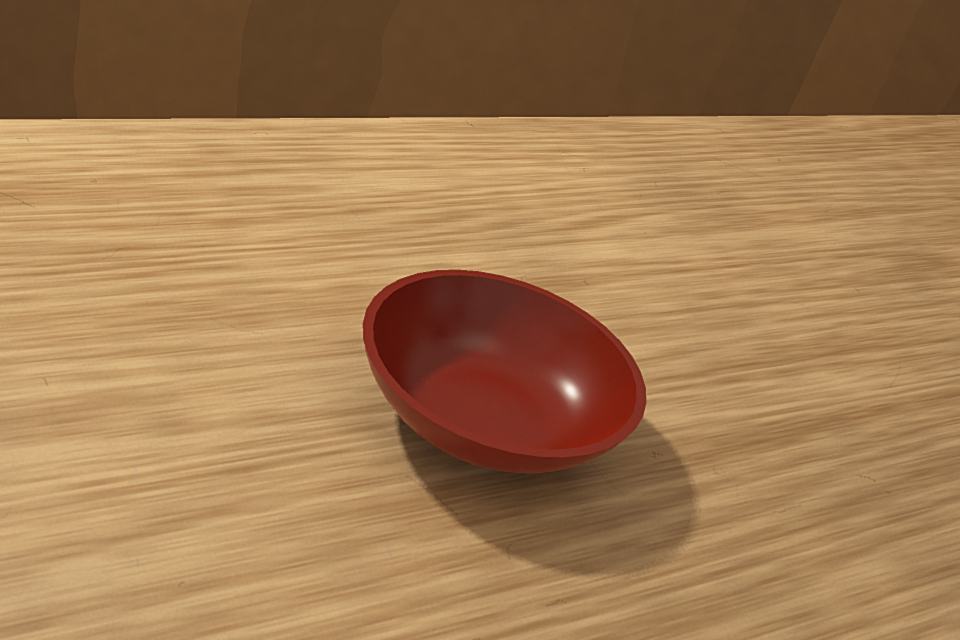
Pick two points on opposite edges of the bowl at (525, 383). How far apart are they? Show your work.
Real size: about 8.2 cm
Edge pixels: (364, 319), (635, 427)
Size in the image = sqrt((635 - 364)^2 + (427 - 319)^2) = 292 px
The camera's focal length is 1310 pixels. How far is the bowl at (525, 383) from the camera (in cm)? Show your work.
Depth = focal length * real size / size in the image = 1310 * 8.2 / 292 = 36.8 cm
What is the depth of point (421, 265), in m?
0.447
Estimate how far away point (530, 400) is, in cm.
39.5
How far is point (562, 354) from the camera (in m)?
0.405
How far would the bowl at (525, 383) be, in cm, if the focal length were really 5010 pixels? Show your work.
Depth = focal length * real size / size in the image = 5010 * 8.2 / 292 = 140.7 cm
